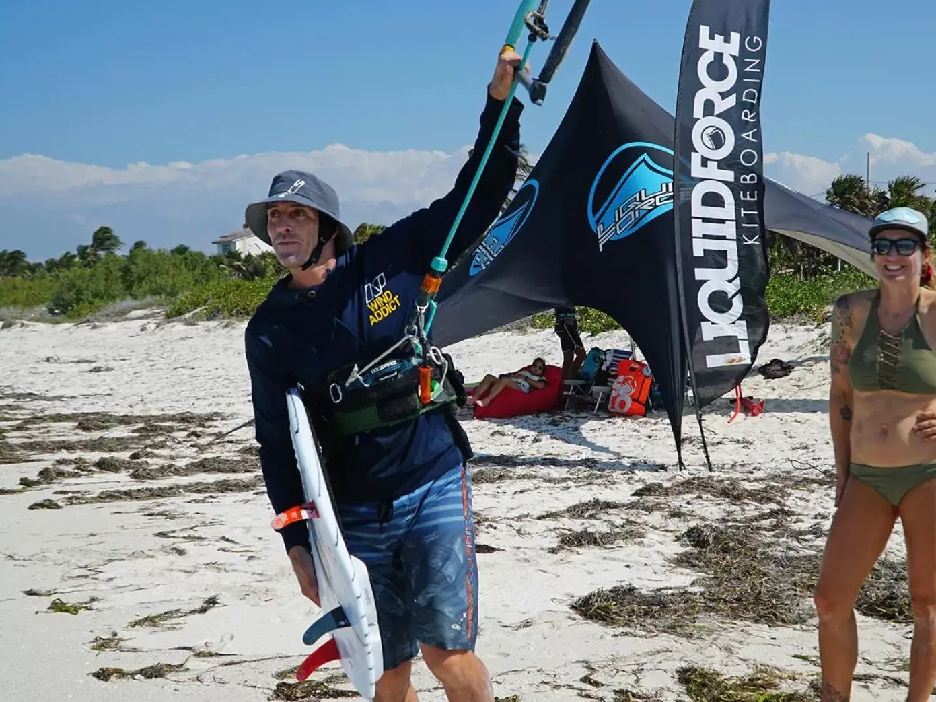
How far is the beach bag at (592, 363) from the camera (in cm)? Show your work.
Edge pixels: (600, 348), (585, 382)
True span ≈ 36.6 cm
Apparent span = √((600 − 585)² + (382 − 348)²) = 37 px
Focal length ≈ 960 px
Depth = focal length × true span ÷ apparent span = 960 × 36.6 ÷ 37 = 949.6 cm
